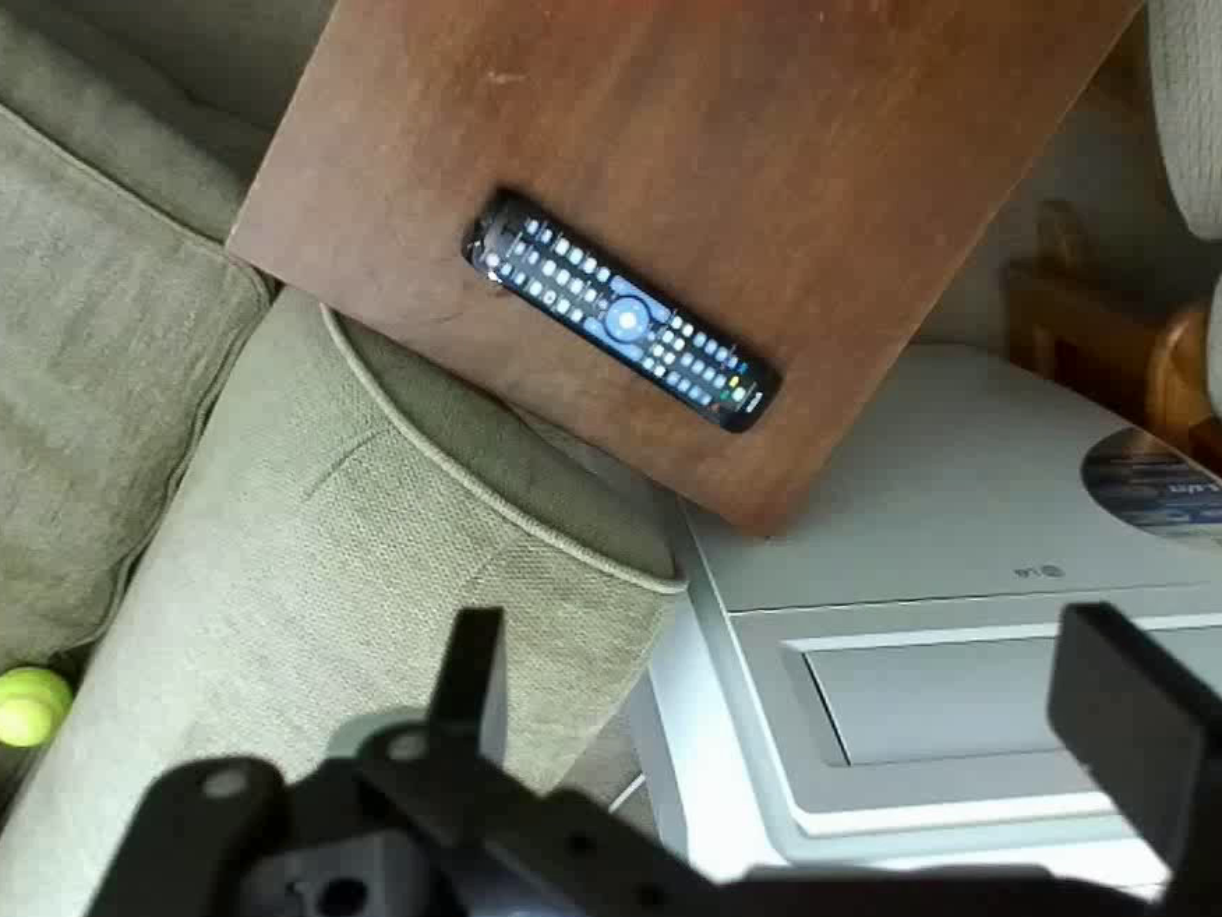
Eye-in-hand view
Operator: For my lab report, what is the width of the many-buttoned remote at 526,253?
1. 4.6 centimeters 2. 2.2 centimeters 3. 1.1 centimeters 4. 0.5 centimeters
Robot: 1
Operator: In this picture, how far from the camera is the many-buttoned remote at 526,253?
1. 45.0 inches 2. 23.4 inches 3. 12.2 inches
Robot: 2
